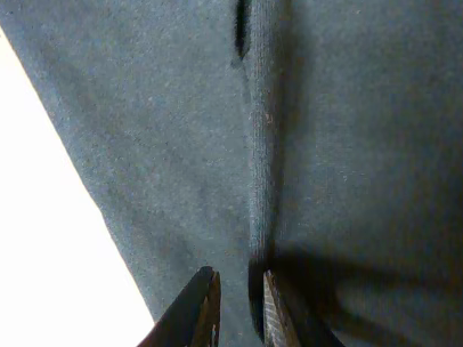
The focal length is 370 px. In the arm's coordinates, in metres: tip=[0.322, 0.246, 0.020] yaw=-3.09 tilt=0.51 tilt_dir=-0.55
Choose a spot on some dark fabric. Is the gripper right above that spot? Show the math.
Dark fabric: pixel (423, 51)
Where the gripper would land: (263, 261)
Gap right in the picture ~ 0.039 m
Gap up in the picture ~ 0.059 m
Picture right, in the arm's axes = (cos(yaw), sin(yaw)) = (cos(-3.09), sin(-3.09)) = (-0.999, -0.052)
Picture up, in the arm's axes = (-sin(yaw), cos(yaw)) = (0.052, -0.999)
Move = gap right * picture right + gap up * picture up = 0.039 * (-0.999, -0.052) + 0.059 * (0.052, -0.999) = (-0.036, -0.061) m
Target = tip + move = (0.322, 0.246) + (-0.036, -0.061) = (0.286, 0.185) m
Length of the move = sqrt((-0.036)**2 + (-0.061)**2) = 0.071 m
Lined up (within 0.02 m)? 0.071 >= 0.02, so no
